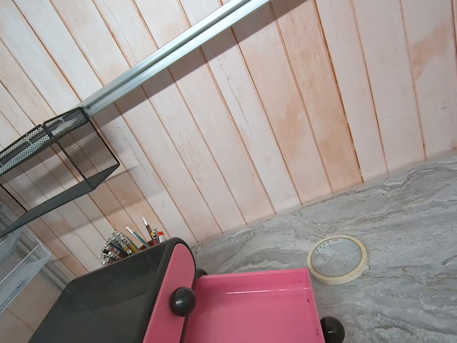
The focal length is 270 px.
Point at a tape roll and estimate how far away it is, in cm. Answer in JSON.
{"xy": [327, 279], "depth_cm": 42.5}
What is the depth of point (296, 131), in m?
0.56
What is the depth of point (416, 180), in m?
0.50
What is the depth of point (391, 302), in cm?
35.8
